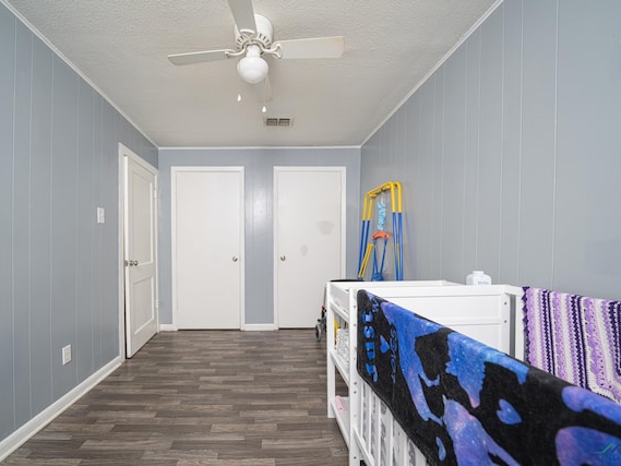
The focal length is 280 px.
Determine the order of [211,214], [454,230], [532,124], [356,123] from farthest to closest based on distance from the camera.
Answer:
1. [211,214]
2. [356,123]
3. [454,230]
4. [532,124]

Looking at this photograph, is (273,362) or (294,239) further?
(294,239)

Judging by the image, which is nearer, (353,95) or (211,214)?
(353,95)

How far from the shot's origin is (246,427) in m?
1.63

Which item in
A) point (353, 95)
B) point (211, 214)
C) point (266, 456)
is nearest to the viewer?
point (266, 456)

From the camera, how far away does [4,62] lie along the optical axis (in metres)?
1.35

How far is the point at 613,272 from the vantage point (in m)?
0.91

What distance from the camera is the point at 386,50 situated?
1.72 m

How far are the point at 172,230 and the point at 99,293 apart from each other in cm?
132

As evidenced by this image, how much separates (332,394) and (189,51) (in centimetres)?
227

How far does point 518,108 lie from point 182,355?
304 centimetres

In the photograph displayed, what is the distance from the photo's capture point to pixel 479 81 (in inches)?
58.0

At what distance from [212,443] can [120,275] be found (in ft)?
5.53

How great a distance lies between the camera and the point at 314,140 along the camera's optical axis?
3286 millimetres

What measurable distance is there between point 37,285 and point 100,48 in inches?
56.6

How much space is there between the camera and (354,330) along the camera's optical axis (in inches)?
50.8

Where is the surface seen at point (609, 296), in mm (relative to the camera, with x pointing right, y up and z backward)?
(918, -195, -918)

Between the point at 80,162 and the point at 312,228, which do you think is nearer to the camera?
the point at 80,162

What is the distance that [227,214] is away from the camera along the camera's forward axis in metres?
3.43

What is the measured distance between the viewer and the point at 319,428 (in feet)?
5.37

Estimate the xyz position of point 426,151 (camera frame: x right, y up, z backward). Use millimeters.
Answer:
(780, 556, -1970)

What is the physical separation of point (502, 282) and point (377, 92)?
5.32ft

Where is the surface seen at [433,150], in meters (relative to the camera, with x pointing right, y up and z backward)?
(0.79, 0.54, -1.88)
